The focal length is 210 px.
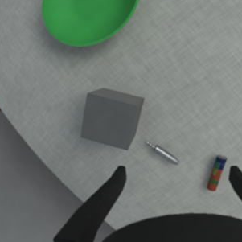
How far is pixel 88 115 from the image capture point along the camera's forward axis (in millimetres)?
217

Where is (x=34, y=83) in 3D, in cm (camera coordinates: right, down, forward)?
(-12.6, -5.3, 28.3)

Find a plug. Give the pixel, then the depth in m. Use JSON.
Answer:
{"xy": [164, 154], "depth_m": 0.254}

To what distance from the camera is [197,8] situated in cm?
21.0

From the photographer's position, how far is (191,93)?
0.779ft

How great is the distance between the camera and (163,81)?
0.242 metres

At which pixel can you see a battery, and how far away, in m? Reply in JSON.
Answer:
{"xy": [216, 173], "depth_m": 0.240}

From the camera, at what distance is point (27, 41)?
27.1 cm

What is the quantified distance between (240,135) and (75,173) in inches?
9.52

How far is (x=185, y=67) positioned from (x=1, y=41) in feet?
0.923

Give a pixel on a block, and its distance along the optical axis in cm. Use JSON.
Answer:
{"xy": [111, 117], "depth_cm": 21.2}

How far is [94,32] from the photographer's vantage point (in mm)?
236

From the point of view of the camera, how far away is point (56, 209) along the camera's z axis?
2.238 ft

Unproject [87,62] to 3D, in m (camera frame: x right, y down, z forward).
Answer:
(-0.044, -0.073, 0.258)

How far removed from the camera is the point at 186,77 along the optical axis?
23.4cm
